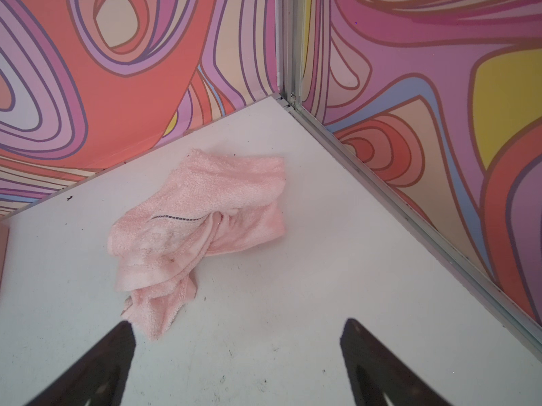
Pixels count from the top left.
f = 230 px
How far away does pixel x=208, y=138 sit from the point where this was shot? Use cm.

roughly 40.9 centimetres

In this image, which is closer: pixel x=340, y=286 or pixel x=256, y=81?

pixel x=340, y=286

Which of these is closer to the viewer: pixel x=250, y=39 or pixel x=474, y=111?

pixel x=474, y=111

